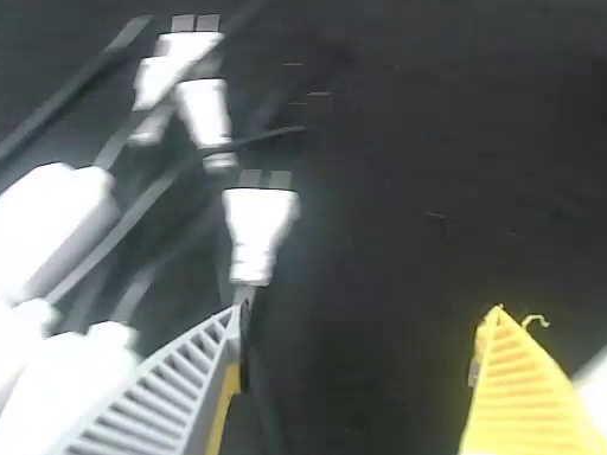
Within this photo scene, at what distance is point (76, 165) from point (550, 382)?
0.666 feet

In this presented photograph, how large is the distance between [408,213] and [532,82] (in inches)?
4.31

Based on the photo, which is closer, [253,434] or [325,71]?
[253,434]

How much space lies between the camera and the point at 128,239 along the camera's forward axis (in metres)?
0.212

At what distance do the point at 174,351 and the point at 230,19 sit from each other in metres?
0.230

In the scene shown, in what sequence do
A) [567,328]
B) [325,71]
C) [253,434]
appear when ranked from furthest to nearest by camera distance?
[325,71] → [567,328] → [253,434]

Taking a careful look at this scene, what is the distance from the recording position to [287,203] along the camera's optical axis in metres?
0.213

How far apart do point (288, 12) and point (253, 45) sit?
34 mm

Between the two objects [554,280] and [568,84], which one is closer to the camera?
[554,280]

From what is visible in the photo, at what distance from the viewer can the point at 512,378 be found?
0.315 feet

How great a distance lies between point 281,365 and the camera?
19.0cm

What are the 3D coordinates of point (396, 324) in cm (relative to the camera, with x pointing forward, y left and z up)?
(20.1, -3.4, -3.6)

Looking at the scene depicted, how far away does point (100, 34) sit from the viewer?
27.8cm

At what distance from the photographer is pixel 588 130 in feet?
0.849

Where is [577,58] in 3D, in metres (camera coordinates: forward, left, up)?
(0.287, -0.144, 0.089)

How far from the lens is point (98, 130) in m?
0.242

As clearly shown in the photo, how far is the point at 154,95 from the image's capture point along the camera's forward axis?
0.241 meters

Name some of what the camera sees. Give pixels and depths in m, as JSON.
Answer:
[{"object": "loose plug", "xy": [254, 228], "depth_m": 0.207}]
